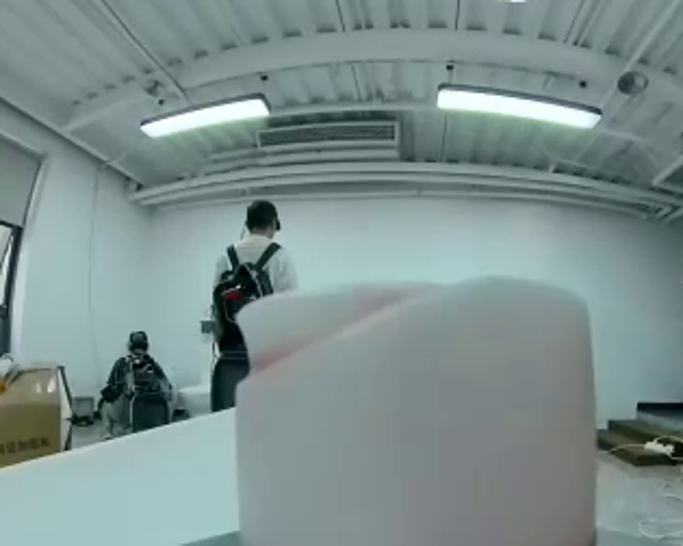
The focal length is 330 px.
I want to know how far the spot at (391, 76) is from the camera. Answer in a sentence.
The camera is separated from the spot at (391, 76) by 244 cm.

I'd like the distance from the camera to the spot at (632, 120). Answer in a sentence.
The distance between the lens and the spot at (632, 120) is 210 cm.

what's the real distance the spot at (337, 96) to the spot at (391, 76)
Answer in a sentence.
In the real scene, the spot at (337, 96) and the spot at (391, 76) are separated by 47 cm, point to point.

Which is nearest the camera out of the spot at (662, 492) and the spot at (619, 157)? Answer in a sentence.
Of the spot at (619, 157) and the spot at (662, 492), the one nearer the lens is the spot at (662, 492).

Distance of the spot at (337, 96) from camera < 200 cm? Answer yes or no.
no

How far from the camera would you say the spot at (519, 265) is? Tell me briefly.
The spot at (519, 265) is at a depth of 298 cm.

